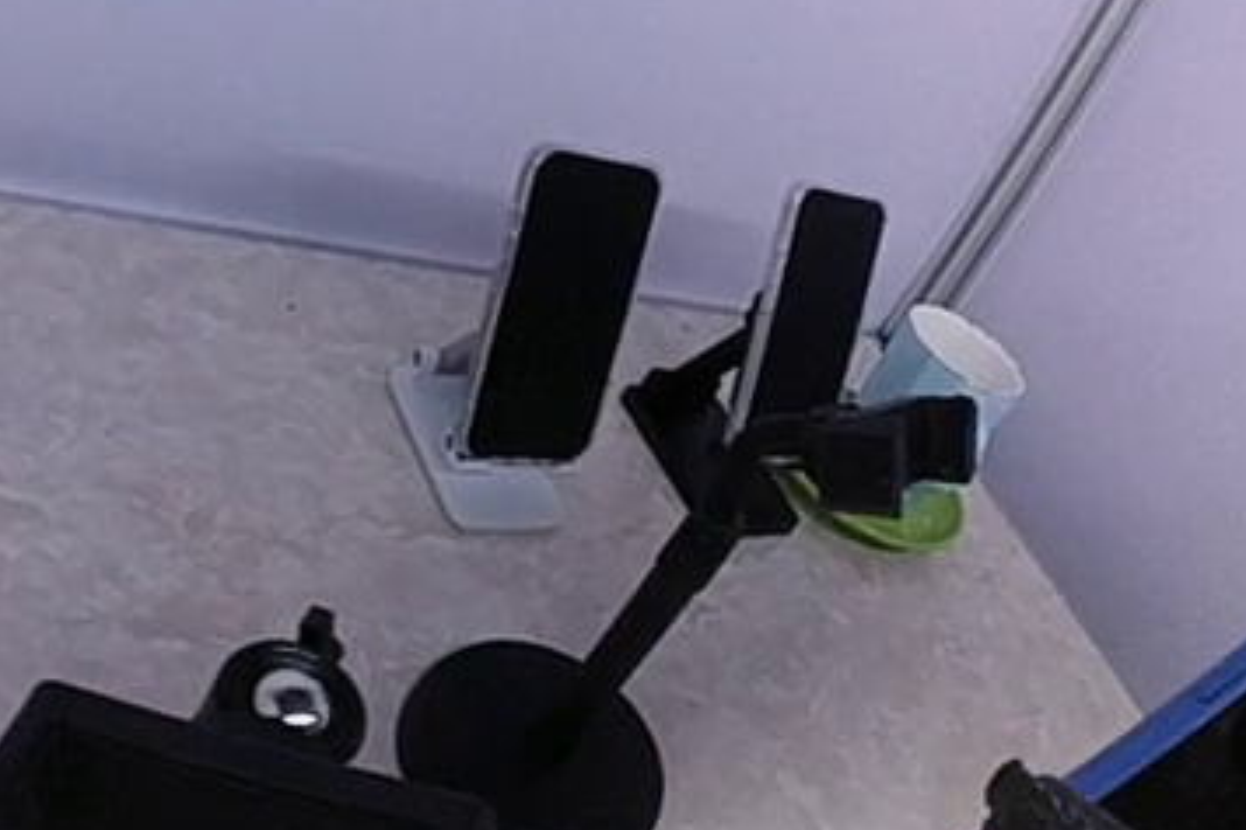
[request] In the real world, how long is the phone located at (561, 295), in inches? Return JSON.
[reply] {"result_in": 6}
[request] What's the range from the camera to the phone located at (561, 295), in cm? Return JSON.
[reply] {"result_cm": 56}
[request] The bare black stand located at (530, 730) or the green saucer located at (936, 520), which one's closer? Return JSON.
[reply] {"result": "bare black stand"}
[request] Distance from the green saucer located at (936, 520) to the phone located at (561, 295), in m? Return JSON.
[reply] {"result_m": 0.33}
